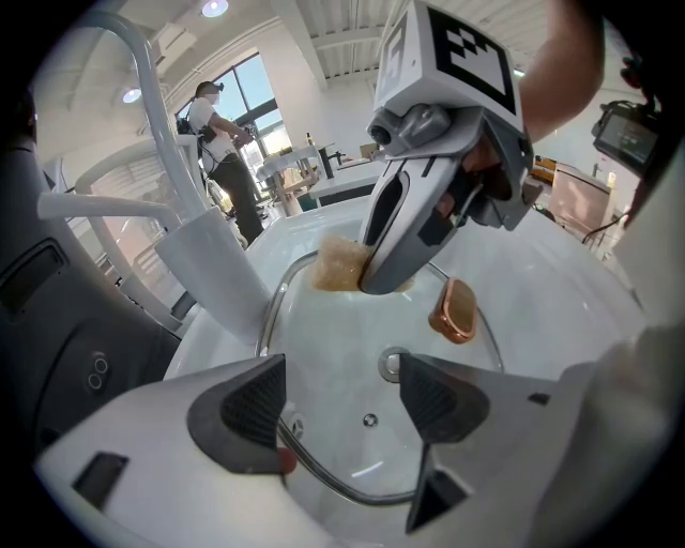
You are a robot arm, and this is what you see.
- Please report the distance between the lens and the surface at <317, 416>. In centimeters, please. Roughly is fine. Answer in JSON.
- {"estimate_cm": 12}
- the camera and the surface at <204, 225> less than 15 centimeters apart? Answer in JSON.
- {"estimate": true}
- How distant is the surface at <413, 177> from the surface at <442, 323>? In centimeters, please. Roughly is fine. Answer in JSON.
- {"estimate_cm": 11}
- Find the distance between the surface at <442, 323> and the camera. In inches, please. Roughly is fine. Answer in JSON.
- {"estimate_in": 4}
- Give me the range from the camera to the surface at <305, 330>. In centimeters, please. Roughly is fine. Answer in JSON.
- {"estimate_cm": 16}
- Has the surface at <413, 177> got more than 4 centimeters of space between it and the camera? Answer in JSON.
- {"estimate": true}
